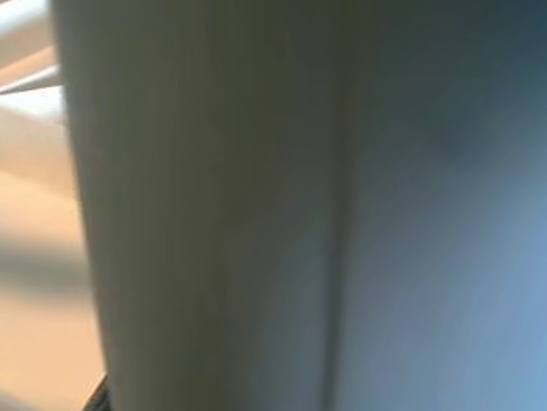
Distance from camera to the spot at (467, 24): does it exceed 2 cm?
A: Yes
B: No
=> A
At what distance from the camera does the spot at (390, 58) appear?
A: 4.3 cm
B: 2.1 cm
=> A
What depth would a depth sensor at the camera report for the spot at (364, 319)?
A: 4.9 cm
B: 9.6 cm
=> A
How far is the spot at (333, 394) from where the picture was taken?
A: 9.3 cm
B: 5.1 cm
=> B
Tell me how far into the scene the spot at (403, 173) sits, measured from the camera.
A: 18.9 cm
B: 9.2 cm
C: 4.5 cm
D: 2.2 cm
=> C
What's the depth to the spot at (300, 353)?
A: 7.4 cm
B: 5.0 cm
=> B
